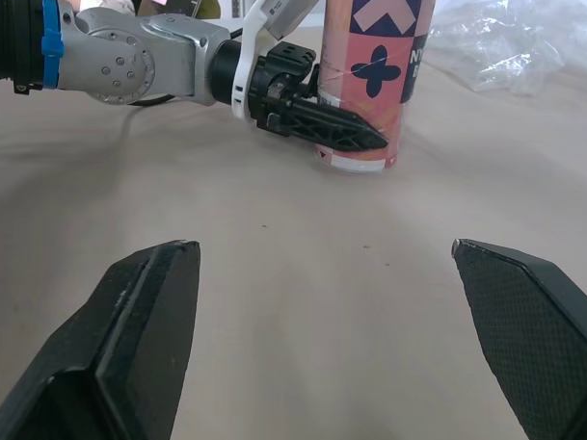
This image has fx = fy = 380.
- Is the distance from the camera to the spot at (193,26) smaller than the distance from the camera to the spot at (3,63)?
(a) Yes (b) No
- b
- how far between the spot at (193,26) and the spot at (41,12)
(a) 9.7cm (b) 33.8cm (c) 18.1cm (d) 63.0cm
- a
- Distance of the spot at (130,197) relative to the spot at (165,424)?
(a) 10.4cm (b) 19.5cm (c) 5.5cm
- b
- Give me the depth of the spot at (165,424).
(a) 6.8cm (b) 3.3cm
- a
